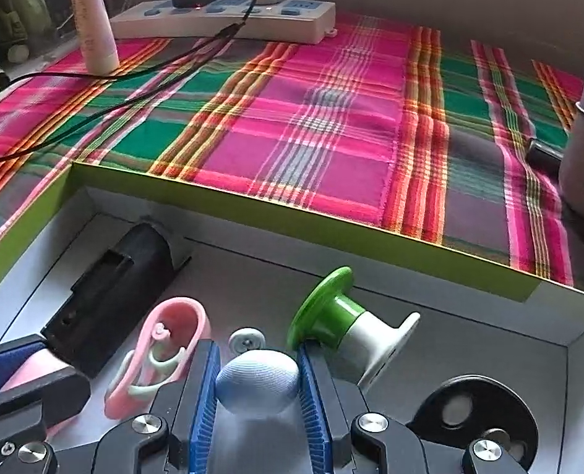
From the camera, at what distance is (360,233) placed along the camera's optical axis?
0.128m

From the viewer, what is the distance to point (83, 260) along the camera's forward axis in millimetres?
158

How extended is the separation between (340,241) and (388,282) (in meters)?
0.025

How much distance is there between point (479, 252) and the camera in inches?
6.41

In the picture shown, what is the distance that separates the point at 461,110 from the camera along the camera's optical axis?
0.246 meters

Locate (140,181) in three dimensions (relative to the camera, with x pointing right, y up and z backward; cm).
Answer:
(-6.3, 2.3, -14.8)

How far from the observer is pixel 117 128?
0.233 metres

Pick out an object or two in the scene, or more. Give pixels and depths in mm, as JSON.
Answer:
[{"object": "power strip", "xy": [223, 14], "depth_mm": 327}, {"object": "pale blue egg-shaped ball", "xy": [257, 382], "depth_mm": 100}, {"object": "plaid-covered counter", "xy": [318, 118], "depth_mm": 230}, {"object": "black round disc", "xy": [474, 413], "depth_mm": 96}, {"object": "green-and-white spool", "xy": [346, 321], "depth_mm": 110}, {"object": "upright cosmetic tube", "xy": [89, 8], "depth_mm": 253}]

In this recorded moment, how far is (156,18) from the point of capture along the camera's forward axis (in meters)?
0.344

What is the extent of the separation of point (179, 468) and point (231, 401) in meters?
0.035

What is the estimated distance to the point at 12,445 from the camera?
2.77 inches

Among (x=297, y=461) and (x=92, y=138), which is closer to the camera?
(x=297, y=461)

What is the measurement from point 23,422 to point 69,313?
48mm

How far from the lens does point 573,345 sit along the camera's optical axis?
4.79 inches

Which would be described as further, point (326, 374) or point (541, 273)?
point (541, 273)

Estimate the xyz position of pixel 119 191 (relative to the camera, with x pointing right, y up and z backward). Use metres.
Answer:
(-0.077, 0.021, -0.158)

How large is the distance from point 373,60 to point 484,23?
0.721 ft

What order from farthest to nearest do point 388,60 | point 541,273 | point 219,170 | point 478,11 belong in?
point 478,11
point 388,60
point 219,170
point 541,273
